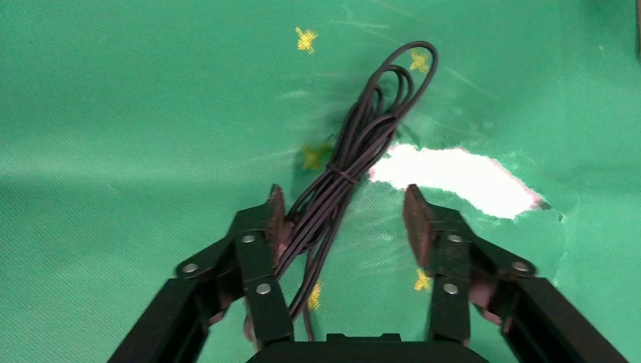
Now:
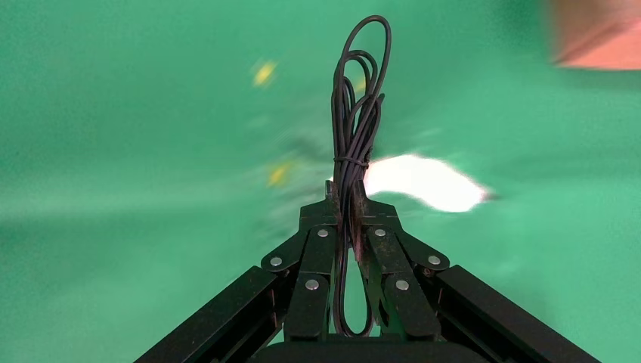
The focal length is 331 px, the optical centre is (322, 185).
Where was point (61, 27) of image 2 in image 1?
out of view
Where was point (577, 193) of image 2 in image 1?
out of view
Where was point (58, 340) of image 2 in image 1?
[73, 300]
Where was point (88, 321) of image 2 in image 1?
[105, 284]
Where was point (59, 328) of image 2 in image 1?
[74, 287]
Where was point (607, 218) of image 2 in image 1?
out of view
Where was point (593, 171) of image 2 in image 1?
out of view
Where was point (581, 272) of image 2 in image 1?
out of view
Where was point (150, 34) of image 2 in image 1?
out of view
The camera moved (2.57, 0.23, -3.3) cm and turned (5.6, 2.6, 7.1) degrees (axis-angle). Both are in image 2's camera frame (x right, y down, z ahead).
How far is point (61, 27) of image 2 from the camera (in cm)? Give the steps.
Same point in image 1: out of view, so can't triangulate
Estimated depth ≈ 23.4 cm
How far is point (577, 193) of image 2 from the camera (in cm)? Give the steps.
Same point in image 1: out of view, so can't triangulate
Estimated depth ≈ 26.9 cm
